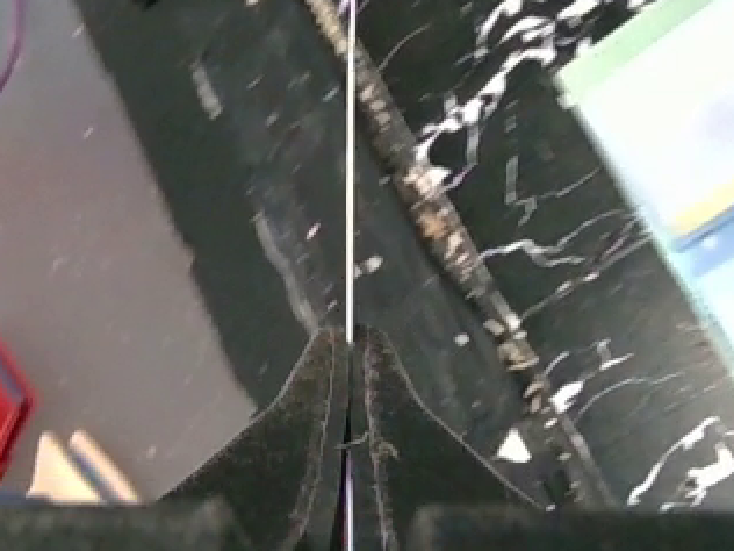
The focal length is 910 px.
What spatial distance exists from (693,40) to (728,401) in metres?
0.121

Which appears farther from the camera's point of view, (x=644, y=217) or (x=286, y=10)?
(x=286, y=10)

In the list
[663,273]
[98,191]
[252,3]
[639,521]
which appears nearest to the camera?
[639,521]

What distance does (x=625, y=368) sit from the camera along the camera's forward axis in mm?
324

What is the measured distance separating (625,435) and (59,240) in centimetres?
33.8

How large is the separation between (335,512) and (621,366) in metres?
0.263

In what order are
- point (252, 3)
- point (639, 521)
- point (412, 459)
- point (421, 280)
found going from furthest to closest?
point (252, 3)
point (421, 280)
point (412, 459)
point (639, 521)

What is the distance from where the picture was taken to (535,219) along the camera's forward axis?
0.344 metres

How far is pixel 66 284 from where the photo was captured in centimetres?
51.2

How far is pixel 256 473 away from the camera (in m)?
0.087

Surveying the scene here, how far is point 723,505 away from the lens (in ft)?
0.999

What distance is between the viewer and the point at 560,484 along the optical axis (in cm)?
34.0

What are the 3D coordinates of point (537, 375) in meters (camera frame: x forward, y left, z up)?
(0.345, -0.064, -0.037)

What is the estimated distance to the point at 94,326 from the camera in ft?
1.631

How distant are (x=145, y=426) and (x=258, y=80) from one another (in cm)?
18.6

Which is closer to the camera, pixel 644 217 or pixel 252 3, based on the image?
pixel 644 217

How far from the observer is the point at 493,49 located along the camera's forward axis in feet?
1.161

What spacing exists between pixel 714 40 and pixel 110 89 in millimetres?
320

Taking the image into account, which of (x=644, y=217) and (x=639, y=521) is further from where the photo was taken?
(x=644, y=217)

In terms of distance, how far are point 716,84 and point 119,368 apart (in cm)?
32.8

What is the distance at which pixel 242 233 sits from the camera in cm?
43.2

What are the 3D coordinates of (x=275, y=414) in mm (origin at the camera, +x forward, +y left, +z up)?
(105, 11, -16)

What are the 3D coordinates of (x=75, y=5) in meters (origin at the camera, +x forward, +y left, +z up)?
(0.510, 0.166, 0.154)
